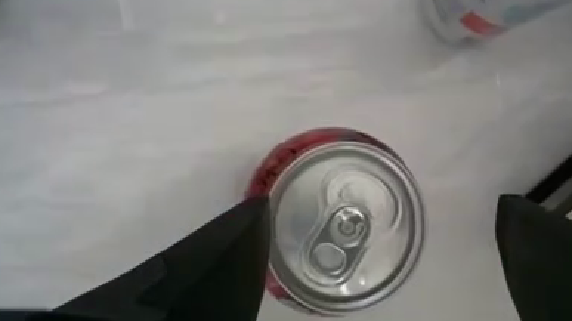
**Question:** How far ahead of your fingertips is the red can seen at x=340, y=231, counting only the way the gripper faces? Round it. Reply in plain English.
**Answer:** The fingertips would draw even with the red can seen at x=340, y=231 after a forward move of 3 centimeters.

